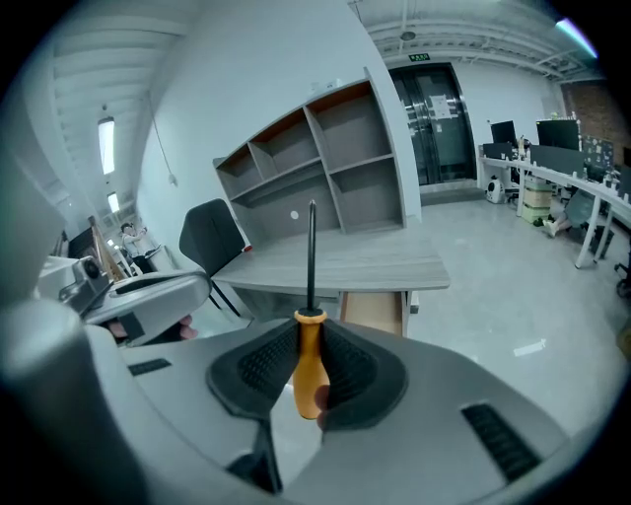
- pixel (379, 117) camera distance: 44.7 cm
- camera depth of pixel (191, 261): 207.1 cm
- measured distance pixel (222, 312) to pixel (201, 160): 129.2 cm
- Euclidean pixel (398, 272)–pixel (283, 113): 82.1 cm
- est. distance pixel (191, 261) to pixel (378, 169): 283.8 cm
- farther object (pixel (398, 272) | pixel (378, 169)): pixel (378, 169)
